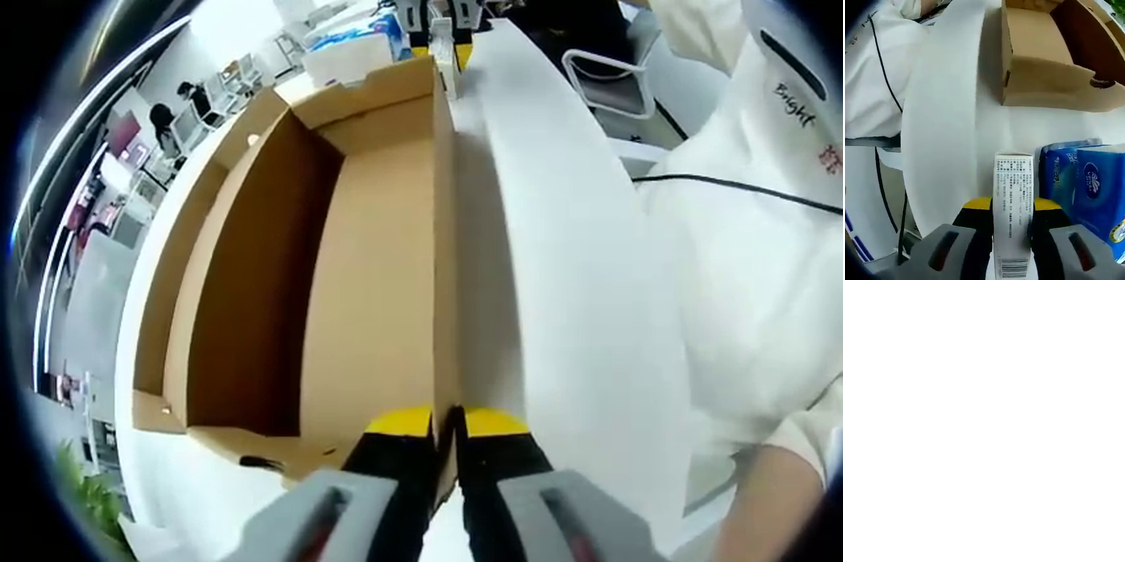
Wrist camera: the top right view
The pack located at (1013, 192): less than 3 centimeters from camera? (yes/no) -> no
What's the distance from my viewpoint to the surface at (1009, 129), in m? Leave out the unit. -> 0.149
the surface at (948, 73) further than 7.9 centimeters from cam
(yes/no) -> yes
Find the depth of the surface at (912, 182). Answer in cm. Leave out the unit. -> 15.8
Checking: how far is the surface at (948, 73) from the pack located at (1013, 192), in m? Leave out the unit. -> 0.177
